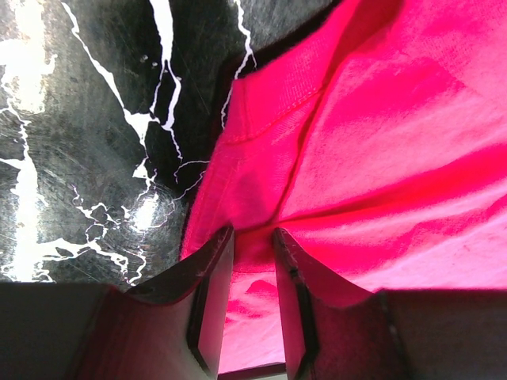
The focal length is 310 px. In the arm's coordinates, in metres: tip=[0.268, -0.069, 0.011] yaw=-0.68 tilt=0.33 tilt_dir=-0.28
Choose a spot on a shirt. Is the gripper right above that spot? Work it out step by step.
Shirt: pixel (380, 119)
Spot straight below the gripper: (250, 232)
Offset right in the picture ~ 0.050 m
Offset up in the picture ~ 0.058 m
Picture right, in the arm's axes = (cos(yaw), sin(yaw)) = (cos(-0.68), sin(-0.68)) = (0.778, -0.629)
Picture up, in the arm's axes = (-sin(yaw), cos(yaw)) = (0.629, 0.778)
Move = offset right * picture right + offset up * picture up = 0.050 * (0.778, -0.629) + 0.058 * (0.629, 0.778) = (0.075, 0.014) m
Target = tip + move = (0.268, -0.069) + (0.075, 0.014) = (0.343, -0.055) m
Distance to move = sqrt(0.075**2 + 0.014**2) = 0.076 m
Lined up (within 0.02 m)? 0.076 >= 0.02, so no
